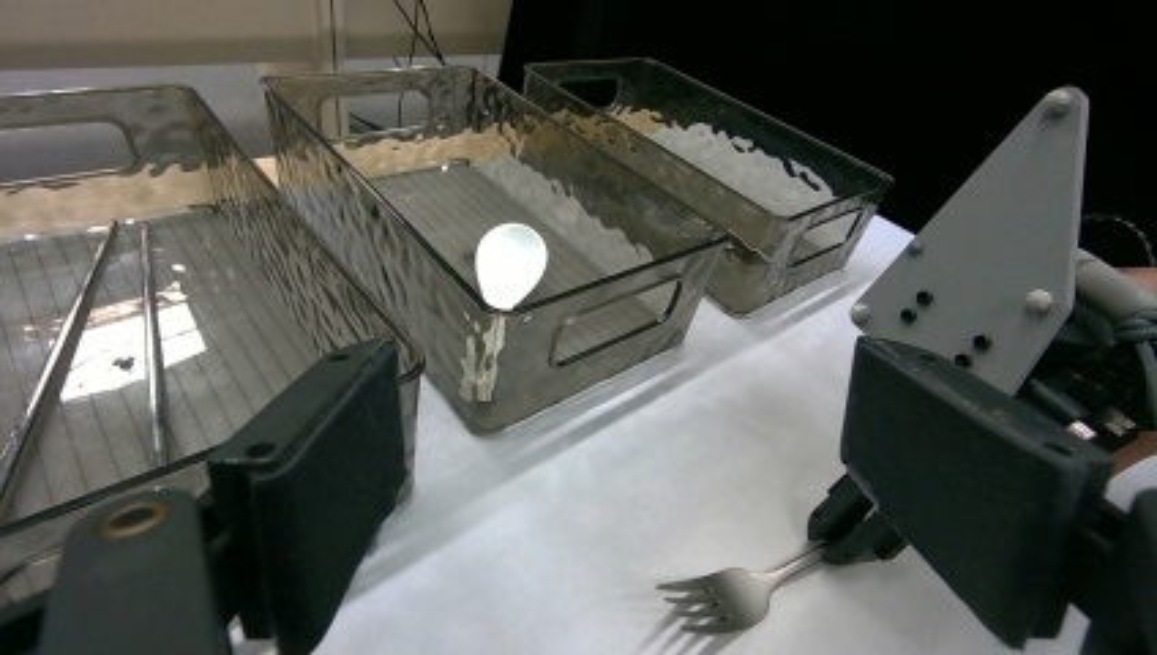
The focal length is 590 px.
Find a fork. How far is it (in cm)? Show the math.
Location: (724, 599)
Opposite edges: (741, 570), (756, 619)
Size in the image = √((756 - 741)² + (619 - 570)²) = 51 px
True size ≈ 1.9 cm
Depth = focal length × true size / size in the image = 590 × 1.9 / 51 = 22.0 cm
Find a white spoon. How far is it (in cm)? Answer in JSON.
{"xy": [511, 246], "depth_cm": 36.2}
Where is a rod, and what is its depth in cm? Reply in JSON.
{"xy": [53, 372], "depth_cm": 25.4}
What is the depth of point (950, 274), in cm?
17.3
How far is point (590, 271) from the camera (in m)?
0.397
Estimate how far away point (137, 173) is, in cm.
33.5
